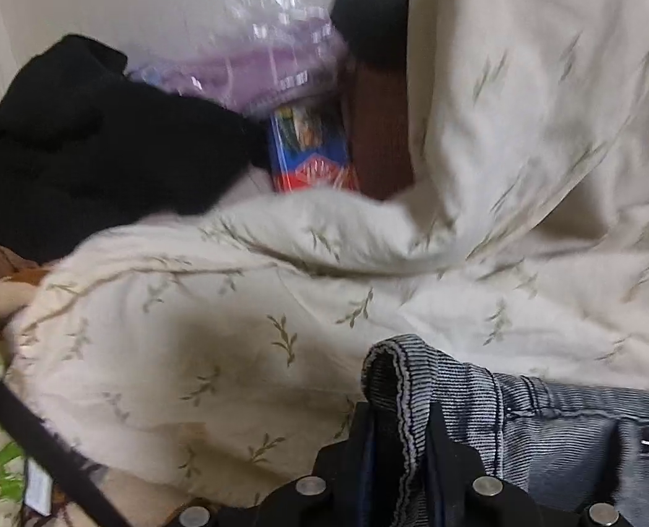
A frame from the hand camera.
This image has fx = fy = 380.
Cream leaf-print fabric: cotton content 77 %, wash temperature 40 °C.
depth of point (x=466, y=427)
Use centimeters. Use a full sentence. Point (x=466, y=427) appears at a camera distance of 10.9 centimeters.
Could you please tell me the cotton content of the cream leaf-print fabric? 77 %
is the camera less than 30 centimeters away from point (x=648, y=160)
Answer yes or no. yes
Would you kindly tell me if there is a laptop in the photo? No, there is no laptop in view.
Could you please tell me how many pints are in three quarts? 6 pints
Estimate depth: the duvet @ (x=571, y=156). Use centimeters. Use a full sentence. The estimated depth of the duvet @ (x=571, y=156) from the camera is 14.8 centimeters.
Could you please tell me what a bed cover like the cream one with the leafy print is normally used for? It is normally used to keep someone warm and comfortable in bed.
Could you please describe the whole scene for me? A cream fabric printed with small leafy sprigs is spread in loose folds across most of the view. Behind it are a black cloth, something purple in clear plastic and a blue and red package. At the lower right, a piece of grey-blue denim-like clothing is by the black gripper fingers.
